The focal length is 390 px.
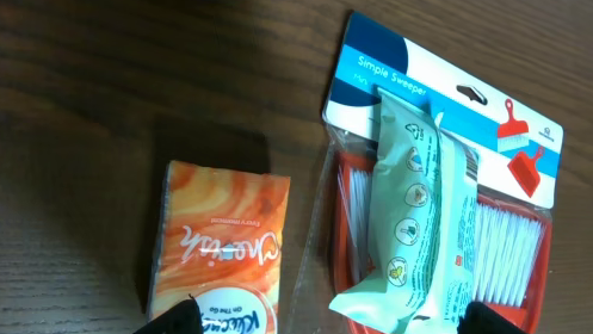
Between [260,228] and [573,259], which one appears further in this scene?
[573,259]

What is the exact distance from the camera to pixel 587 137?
0.990 feet

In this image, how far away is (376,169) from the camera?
8.12 inches

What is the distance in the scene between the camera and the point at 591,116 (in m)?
0.306

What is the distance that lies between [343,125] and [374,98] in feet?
0.084

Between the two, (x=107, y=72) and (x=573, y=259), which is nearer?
(x=107, y=72)

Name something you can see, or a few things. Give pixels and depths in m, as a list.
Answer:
- brush pack (507,254): 0.241 m
- orange tissue pack (220,257): 0.160 m

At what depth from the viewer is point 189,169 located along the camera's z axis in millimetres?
161

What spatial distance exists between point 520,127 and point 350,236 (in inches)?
6.29

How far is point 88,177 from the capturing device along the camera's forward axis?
17.6 centimetres

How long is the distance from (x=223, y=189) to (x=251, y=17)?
0.099 m

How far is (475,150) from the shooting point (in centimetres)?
24.6

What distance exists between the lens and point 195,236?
158 millimetres

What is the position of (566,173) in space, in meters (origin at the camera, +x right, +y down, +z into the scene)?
(0.214, 0.005, 0.288)

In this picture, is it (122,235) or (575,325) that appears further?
(575,325)

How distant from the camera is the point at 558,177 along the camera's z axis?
28.5 cm

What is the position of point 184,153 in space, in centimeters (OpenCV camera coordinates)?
(-5.3, -0.6, 19.0)

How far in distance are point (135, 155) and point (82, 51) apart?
0.050 metres
